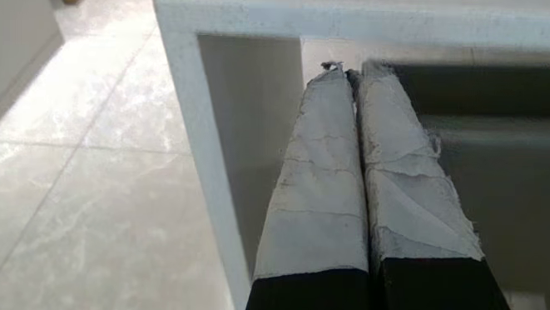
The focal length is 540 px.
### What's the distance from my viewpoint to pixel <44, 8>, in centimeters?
Maybe 191 cm.

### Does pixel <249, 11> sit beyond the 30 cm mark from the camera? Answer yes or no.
yes

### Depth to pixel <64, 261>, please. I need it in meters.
1.35 m from the camera.

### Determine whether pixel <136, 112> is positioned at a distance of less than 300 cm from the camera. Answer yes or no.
yes

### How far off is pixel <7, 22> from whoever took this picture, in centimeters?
Depth: 174 cm.

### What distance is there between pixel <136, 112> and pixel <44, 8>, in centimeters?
Close to 56 cm.

